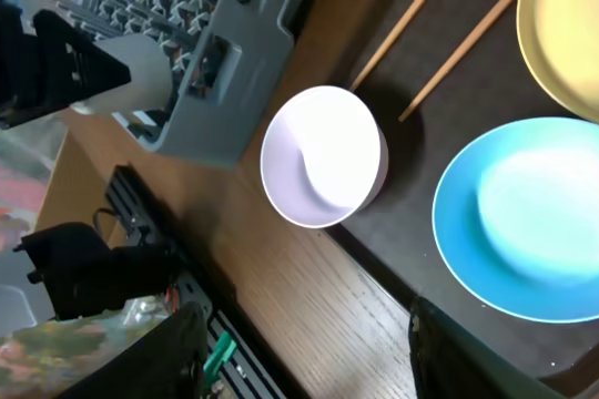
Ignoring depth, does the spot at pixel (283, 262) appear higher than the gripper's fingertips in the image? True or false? true
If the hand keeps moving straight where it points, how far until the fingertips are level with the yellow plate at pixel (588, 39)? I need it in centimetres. roughly 19 centimetres
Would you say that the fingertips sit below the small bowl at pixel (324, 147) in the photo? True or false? true
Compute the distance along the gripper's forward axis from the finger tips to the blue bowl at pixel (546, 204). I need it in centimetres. roughly 15 centimetres
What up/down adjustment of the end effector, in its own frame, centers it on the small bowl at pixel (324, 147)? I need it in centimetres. 3 centimetres down
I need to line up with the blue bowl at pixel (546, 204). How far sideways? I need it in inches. 7 inches right
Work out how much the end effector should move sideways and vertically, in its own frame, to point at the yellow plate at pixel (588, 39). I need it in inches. 7 inches right / 3 inches up
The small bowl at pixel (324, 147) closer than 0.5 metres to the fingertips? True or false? true
